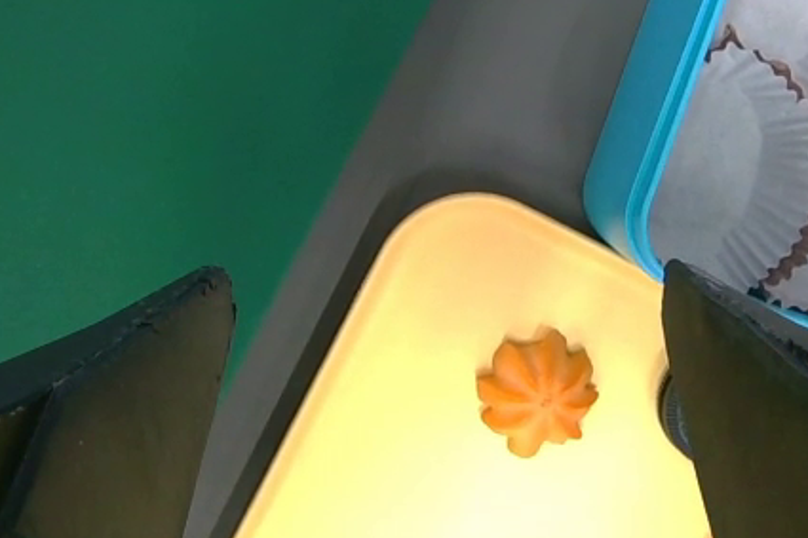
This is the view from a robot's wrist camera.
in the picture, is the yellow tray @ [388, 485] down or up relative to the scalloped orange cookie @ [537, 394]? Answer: down
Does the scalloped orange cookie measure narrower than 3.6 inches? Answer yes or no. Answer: Yes
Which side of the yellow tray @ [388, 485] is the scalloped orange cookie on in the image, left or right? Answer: right
